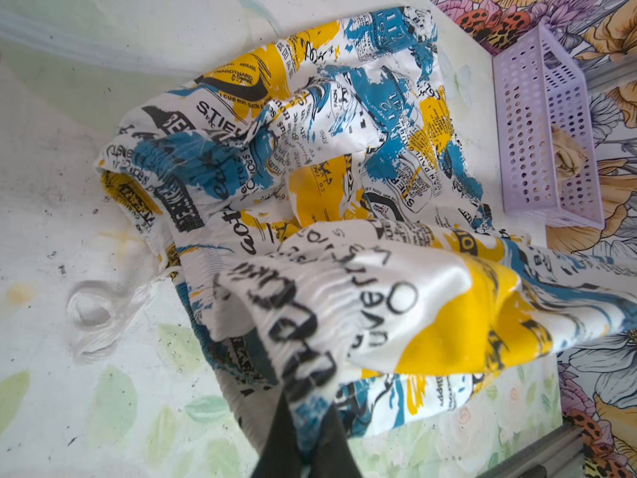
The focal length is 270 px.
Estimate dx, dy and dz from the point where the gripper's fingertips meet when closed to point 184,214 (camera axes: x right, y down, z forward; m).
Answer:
(-0.079, -0.062, 0.068)

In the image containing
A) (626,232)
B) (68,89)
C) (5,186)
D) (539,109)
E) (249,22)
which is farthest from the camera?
(626,232)

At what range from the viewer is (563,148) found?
1.810ft

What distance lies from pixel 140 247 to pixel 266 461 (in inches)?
7.56

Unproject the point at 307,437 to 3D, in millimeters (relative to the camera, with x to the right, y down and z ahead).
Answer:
(-3, 44, 66)

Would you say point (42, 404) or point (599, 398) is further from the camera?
point (599, 398)

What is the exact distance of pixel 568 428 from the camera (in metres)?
0.609

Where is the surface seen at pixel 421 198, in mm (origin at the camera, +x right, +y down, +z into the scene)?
(131, -50, 352)

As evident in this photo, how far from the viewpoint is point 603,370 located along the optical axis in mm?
615

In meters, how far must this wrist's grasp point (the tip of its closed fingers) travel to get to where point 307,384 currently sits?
0.030

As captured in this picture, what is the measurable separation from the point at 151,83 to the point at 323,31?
0.198 metres

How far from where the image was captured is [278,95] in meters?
0.241

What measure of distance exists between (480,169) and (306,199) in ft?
1.329

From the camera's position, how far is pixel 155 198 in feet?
0.528

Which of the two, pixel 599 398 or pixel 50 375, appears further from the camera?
pixel 599 398

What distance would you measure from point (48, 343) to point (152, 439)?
0.313 ft

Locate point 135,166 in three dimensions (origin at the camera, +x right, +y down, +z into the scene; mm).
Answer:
(-110, -41, 155)

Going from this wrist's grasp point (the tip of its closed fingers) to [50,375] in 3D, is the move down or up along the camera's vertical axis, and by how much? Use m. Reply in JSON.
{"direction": "down", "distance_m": 0.034}

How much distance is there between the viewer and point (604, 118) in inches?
25.10

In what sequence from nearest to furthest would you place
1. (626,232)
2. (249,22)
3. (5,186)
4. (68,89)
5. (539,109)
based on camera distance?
1. (5,186)
2. (68,89)
3. (249,22)
4. (539,109)
5. (626,232)

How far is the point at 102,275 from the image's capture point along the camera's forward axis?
186 millimetres

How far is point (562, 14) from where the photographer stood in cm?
50.2

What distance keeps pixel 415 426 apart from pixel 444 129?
38.7 cm

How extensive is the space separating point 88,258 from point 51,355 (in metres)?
0.061

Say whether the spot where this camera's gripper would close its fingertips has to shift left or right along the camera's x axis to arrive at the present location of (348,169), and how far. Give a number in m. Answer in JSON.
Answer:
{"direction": "right", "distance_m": 0.035}

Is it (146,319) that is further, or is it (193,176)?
(146,319)

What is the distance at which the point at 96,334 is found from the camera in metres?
0.182
